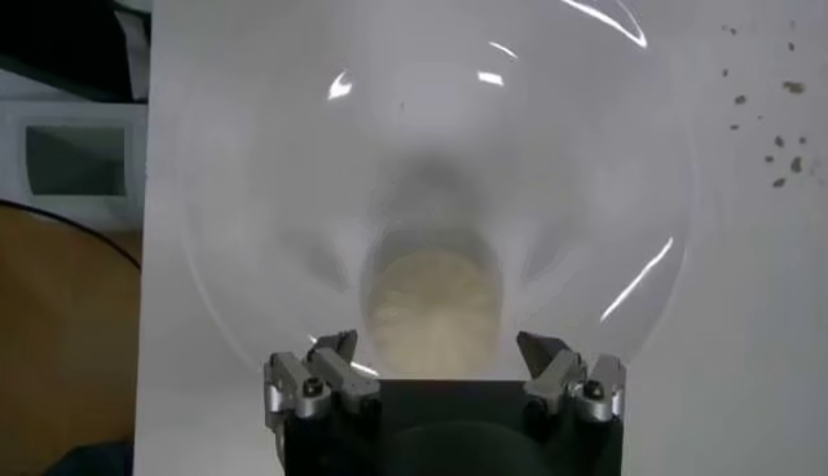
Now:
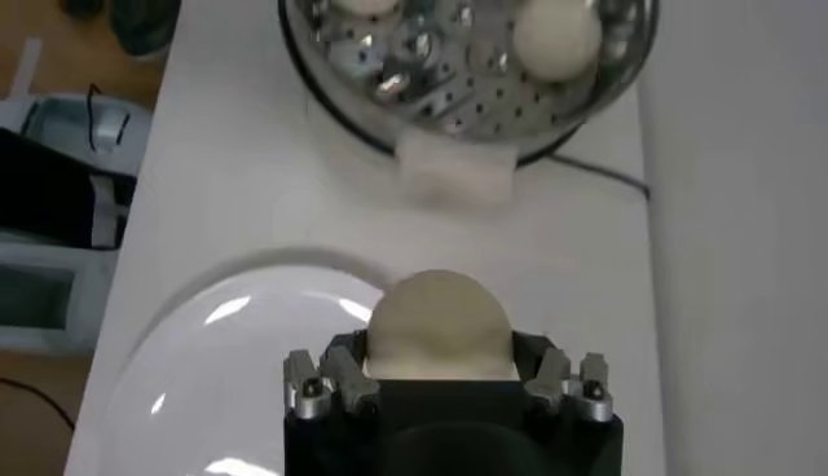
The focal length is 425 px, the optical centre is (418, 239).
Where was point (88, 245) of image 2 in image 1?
[130, 97]
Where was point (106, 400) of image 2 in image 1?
[177, 152]
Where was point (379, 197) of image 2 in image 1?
out of view
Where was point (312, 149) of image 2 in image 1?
out of view
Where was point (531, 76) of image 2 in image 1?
out of view
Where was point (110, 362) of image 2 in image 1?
[172, 102]
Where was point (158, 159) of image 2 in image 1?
out of view
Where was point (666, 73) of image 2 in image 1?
out of view
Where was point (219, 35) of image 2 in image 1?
out of view
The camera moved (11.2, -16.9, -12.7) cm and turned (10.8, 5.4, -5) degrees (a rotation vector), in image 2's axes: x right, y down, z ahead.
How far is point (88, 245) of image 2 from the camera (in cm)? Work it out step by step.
In image 1: (130, 97)
Lens distortion: small
With the camera's turn undone = (130, 97) rotated by (-10.8, -5.4, 5) degrees = (95, 149)
Shift in y = 149 - 245 = -96 px
Pixels from centre = 149 - 239 = -90 px
Depth = (focal length · move down - pixels from centre · move ahead) / shift = (425 · (-16.9) - (-90) · (-12.7)) / (-96) = (-7182.5 - 1143) / (-96) = -8325.5 / (-96) = 86.7 cm
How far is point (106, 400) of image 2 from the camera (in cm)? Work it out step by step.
In image 1: (177, 152)
Lens distortion: small
With the camera's turn undone = (177, 152) rotated by (-10.8, -5.4, 5) degrees = (134, 208)
Shift in y = 208 - 400 = -192 px
Pixels from centre = 208 - 239 = -31 px
Depth = (focal length · move down - pixels from centre · move ahead) / shift = (425 · (-16.9) - (-31) · (-12.7)) / (-192) = (-7182.5 - 393.7) / (-192) = -7576.2 / (-192) = 39.5 cm
